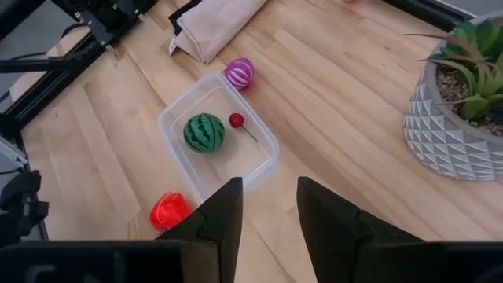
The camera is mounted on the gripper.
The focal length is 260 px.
[request] The purple-pink ball near (239,74) is how far from the white patterned pot near (455,118)? In metres, please. Roughly is fine.
[reply] The distance is about 0.29 metres.
[request] The green striped ball near (203,131) is how far from the stem near (235,120)? In metres, please. Roughly is fine.
[reply] The distance is about 0.06 metres.
[request] The green striped ball near (203,131) width? In metres, please. Roughly is fine.
[reply] About 0.06 metres.
[request] What's the depth of the green striped ball near (203,131) in this frame? In metres, please. Roughly is fine.
[reply] The depth is 0.37 metres.
[request] How far away from the viewer does the white patterned pot near (455,118) sit? In metres, please. Roughly is fine.
[reply] 0.21 metres, roughly.
[request] Guess how far the stem near (235,120) is from the lens. In metres, please. Roughly is fine.
[reply] I'd say 0.40 metres.
